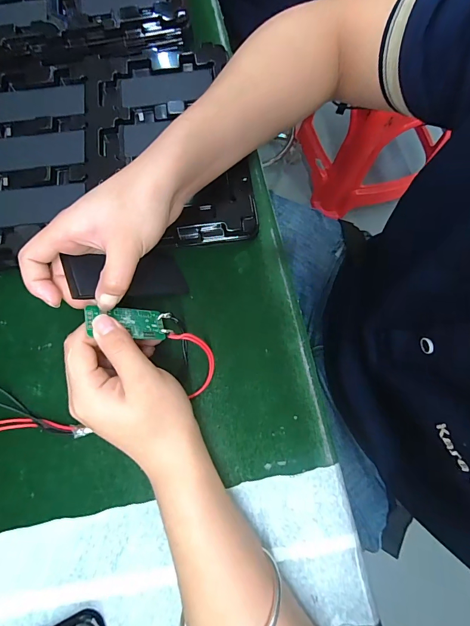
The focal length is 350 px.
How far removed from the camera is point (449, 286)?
0.791ft

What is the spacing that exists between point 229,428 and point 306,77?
0.283m

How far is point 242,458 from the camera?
27.0 centimetres

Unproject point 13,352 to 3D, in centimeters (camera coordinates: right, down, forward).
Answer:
(-18.3, 3.1, 28.1)

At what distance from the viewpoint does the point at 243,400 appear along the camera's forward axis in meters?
0.279

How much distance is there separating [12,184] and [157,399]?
0.818ft

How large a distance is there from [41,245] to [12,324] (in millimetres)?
107

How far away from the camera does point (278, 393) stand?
28.0 centimetres

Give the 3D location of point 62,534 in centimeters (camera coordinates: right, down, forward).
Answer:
(-12.2, 15.5, 25.6)

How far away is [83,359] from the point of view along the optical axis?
0.692 feet

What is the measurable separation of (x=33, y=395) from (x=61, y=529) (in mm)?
96

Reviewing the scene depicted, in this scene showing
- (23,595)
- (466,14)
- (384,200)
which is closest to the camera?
(466,14)

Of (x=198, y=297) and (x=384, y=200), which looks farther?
(x=384, y=200)

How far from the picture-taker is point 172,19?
33.2 centimetres

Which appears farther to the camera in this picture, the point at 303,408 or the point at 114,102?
the point at 114,102

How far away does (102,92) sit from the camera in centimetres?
31.9

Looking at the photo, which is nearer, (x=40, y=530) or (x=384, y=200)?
(x=40, y=530)

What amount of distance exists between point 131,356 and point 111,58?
31.7 centimetres

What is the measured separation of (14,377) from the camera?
27.7 centimetres

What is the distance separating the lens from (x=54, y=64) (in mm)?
323

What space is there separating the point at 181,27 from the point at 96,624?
1.685 ft

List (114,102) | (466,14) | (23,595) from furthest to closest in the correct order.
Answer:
(114,102) > (23,595) > (466,14)

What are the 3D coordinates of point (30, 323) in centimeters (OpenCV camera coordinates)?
(-17.3, 0.8, 28.6)
